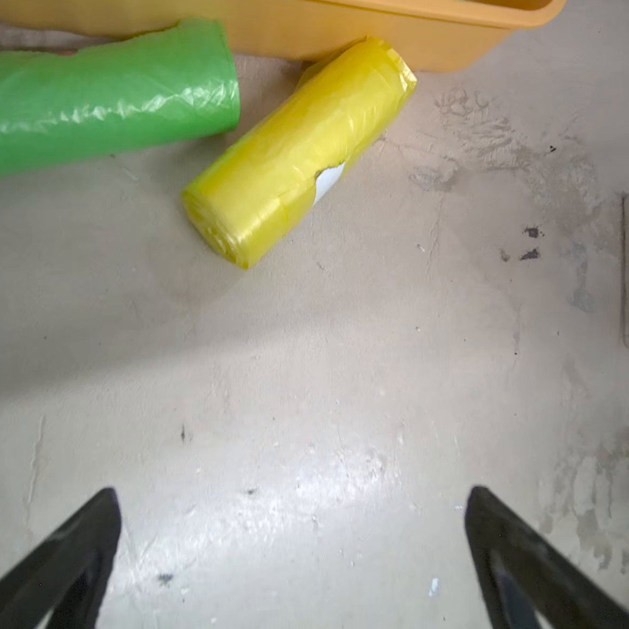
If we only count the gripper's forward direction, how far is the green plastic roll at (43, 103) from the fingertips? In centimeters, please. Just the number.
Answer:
9.5
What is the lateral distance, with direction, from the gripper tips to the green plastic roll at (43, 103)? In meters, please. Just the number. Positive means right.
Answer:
-0.098
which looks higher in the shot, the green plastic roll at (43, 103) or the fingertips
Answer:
the green plastic roll at (43, 103)
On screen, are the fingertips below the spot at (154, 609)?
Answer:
no
